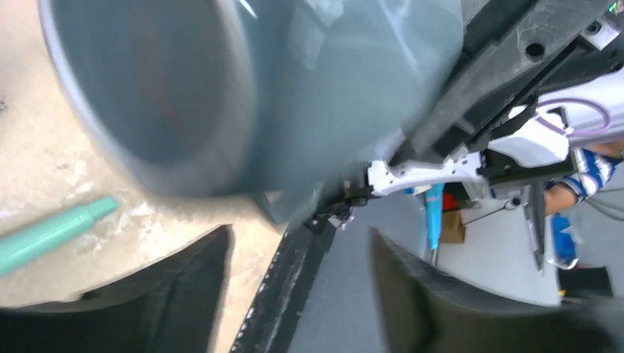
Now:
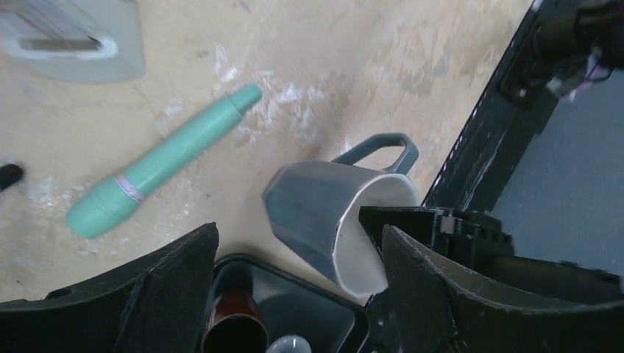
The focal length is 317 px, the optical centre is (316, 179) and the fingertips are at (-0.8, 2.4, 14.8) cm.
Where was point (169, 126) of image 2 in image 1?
[1, 228]
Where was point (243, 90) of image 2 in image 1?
[99, 200]
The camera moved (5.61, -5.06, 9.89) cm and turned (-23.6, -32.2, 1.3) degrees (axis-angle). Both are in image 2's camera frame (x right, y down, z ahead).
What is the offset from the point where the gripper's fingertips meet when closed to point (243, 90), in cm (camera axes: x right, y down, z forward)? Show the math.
In image 1: (99, 200)
Lens distortion: small
Without the rotation = (99, 200) rotated by (23.6, 32.2, -1.3) degrees = (300, 72)
Disparity in x = 300 − 243 = 57 px
Pixels from centre = 300 − 316 = -16 px
Depth = (focal length × move right − pixels from centre × move ahead) / disparity = (317 × 5.61 − (-16) × 9.89) / 57 = (1778.37 − (-158.24)) / 57 = 1936.61 / 57 = 34.0 cm
Right of the camera = (x − centre x) × depth / focal length = (243 − 316) × 34.0 / 317 = -7.8 cm
Down from the camera = (y − centre y) × depth / focal length = (90 − 179) × 34.0 / 317 = -9.5 cm
Offset = (right, down, depth) − fingertips = (-7.8, -9.5, 34.0) − (-0.8, 2.4, 14.8) = (-7.0, -11.9, 19.2) cm
If I closed now, would that point be between the fingertips? no
